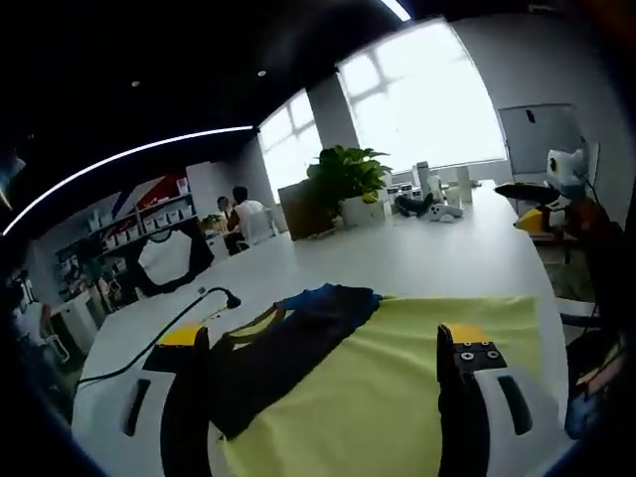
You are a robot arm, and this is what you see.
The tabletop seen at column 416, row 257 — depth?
445 mm from the camera.
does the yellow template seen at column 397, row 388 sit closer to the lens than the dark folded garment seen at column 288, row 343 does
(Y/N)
Y
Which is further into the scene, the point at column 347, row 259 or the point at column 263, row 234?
I think the point at column 263, row 234.
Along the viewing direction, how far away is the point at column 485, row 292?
Its depth is about 243 mm.
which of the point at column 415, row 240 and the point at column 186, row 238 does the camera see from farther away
It would be the point at column 186, row 238.
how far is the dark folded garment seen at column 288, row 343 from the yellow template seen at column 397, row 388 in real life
Around 166 mm, point to point.
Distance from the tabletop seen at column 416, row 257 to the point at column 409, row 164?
Straight line: 2154 mm.
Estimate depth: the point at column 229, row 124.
It's 3437 mm away.
